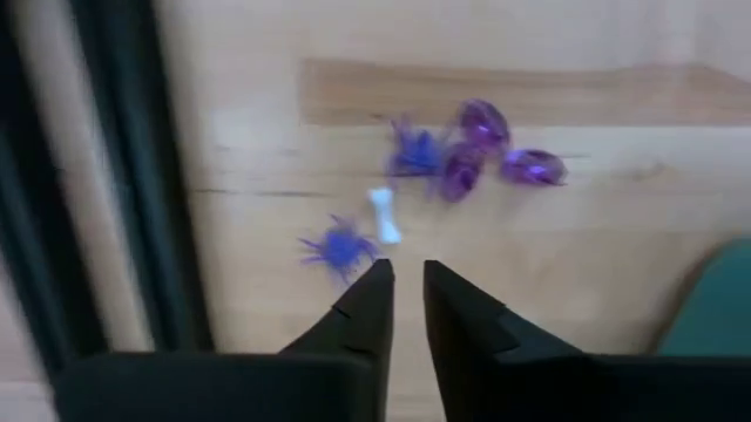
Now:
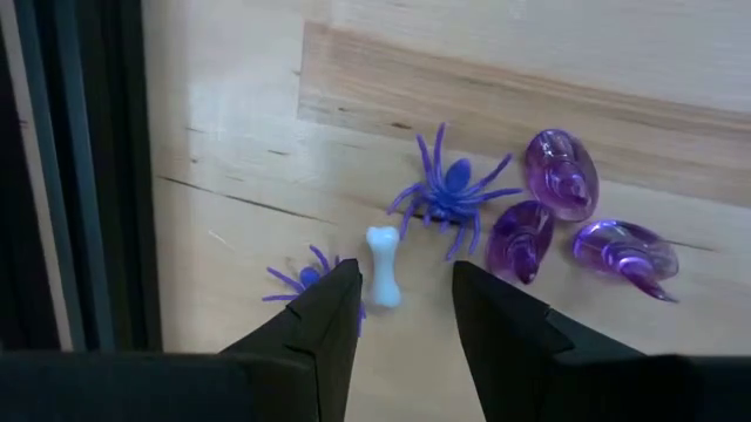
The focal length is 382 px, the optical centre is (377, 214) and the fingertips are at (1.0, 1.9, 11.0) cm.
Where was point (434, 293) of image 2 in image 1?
[422, 227]
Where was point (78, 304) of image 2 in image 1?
[154, 302]
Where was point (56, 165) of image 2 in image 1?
[130, 203]
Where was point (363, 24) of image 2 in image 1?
[337, 53]
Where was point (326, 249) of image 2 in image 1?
[338, 213]
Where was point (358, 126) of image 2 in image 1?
[347, 122]
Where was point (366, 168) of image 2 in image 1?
[358, 150]
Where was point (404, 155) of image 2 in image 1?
[384, 135]
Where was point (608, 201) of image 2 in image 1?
[518, 138]
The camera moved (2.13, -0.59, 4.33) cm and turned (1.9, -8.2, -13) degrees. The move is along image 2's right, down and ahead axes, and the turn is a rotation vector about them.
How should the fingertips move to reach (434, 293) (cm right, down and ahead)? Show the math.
Same point in image 1: (422, 227)
Lens distortion: small
With the camera's turn undone = (422, 227) rotated by (-1.9, 8.2, 13) degrees = (473, 257)
Shift in x = 473 - 434 = 39 px
Pixels from centre = 473 - 377 = 96 px
Depth = (focal length * move right - pixels from centre * move ahead) / shift = (382 * 2.13 - 96 * 4.33) / 39 = (813.66 - 415.68) / 39 = 397.98 / 39 = 10.2 cm
Right of the camera = (x - centre x) * depth / focal length = (434 - 377) * 10.2 / 382 = 1.5 cm
Down from the camera = (y - centre y) * depth / focal length = (293 - 214) * 10.2 / 382 = 2.1 cm
Offset = (right, down, depth) - fingertips = (1.5, 2.1, 10.2) - (1.0, 1.9, 11.0) = (0.5, 0.2, -0.8) cm
Between the fingers? yes
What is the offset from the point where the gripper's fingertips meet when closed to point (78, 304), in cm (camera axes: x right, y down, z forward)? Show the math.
Same point in image 1: (154, 302)
Lens distortion: small
With the camera's turn undone = (154, 302) rotated by (-1.9, 8.2, 13) degrees = (207, 265)
Shift in x = 207 - 78 = 129 px
Pixels from centre = 207 - 377 = -170 px
Depth = (focal length * move right - pixels from centre * move ahead) / shift = (382 * 2.13 - (-170) * 4.33) / 129 = (813.66 - (-736.1)) / 129 = 1549.76 / 129 = 12.0 cm
Right of the camera ≈ -9.6 cm
Down from the camera ≈ 2.9 cm
Offset = (right, down, depth) - fingertips = (-9.6, 2.9, 12.0) - (1.0, 1.9, 11.0) = (-10.6, 1.0, 1.0) cm
Between the fingers? no
